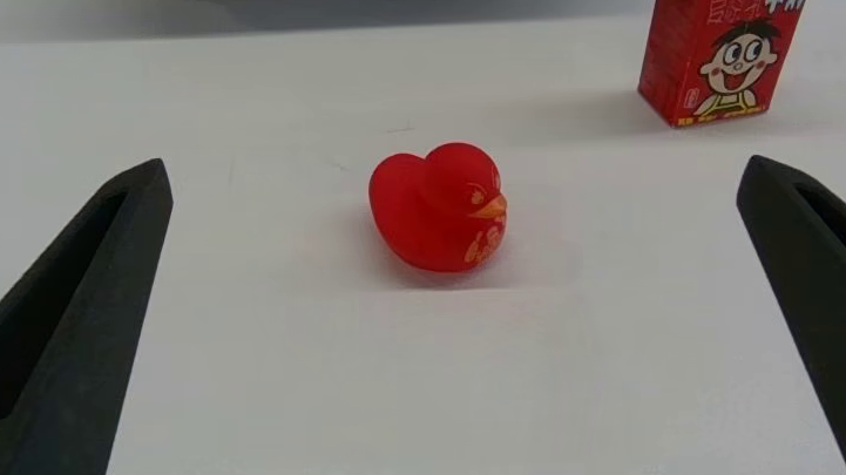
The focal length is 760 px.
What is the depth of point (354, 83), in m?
0.355
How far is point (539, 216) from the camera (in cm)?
28.2
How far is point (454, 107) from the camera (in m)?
0.338
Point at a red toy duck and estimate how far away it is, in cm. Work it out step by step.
Location: (435, 195)
Edge pixels: (375, 223), (504, 197)
Size in the image = √((504 - 375)² + (223 - 197)²) = 132 px
Physical size ≈ 4.4 cm
Depth = focal length × physical size / size in the image = 760 × 4.4 / 132 = 25.3 cm
